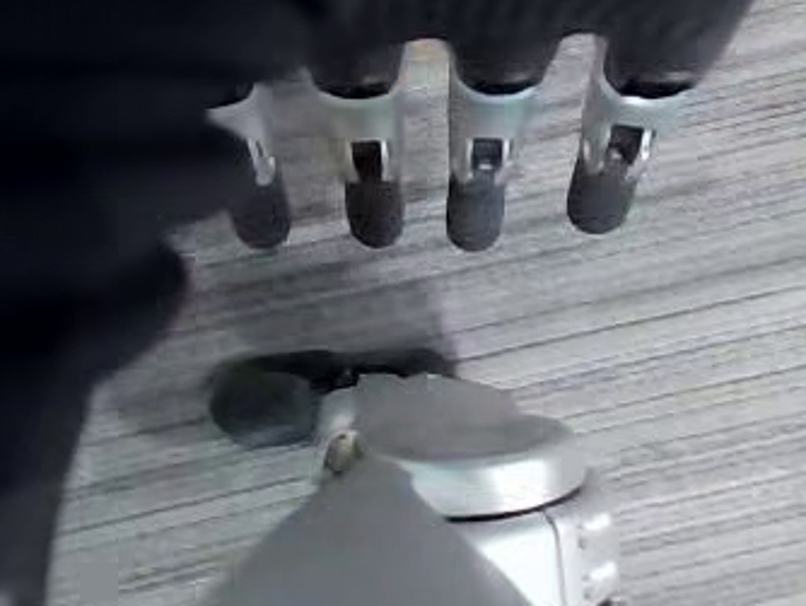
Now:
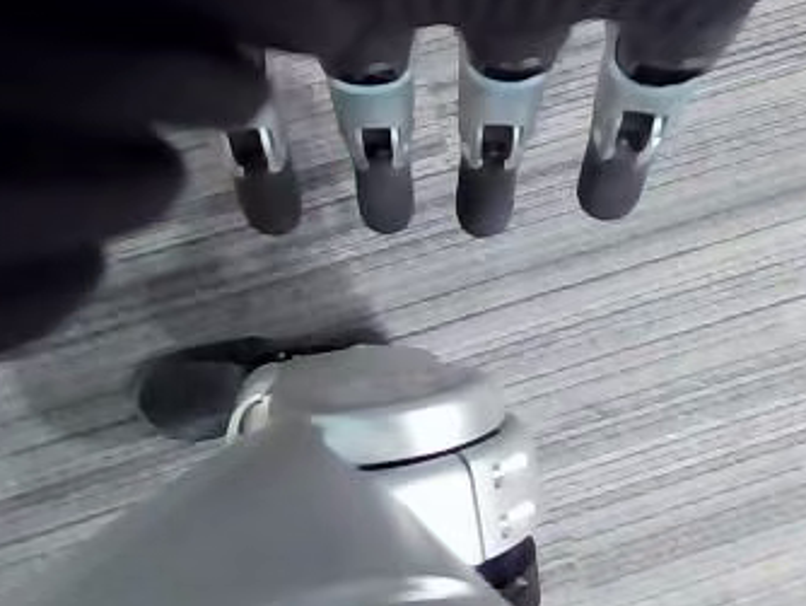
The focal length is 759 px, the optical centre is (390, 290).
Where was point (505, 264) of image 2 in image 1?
[571, 295]
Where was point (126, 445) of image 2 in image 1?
[194, 445]
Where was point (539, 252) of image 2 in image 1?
[607, 285]
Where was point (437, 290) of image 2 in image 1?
[503, 317]
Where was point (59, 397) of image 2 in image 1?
[130, 393]
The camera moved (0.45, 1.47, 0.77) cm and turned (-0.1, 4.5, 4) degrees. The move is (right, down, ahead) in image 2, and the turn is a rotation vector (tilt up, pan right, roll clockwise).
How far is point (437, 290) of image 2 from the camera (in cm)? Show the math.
In image 1: (503, 317)
Lens distortion: small
Without the rotation = (503, 317) rotated by (0.1, -4.5, -4) degrees = (444, 310)
Disparity in y = 310 − 290 = 20 px
Pixels from centre = 310 − 290 = 20 px
Depth = (focal length × move down − pixels from centre × move ahead) / disparity = (759 × 1.47 − 20 × 0.77) / 20 = (1115.73 − 15.4) / 20 = 1100.33 / 20 = 55.0 cm
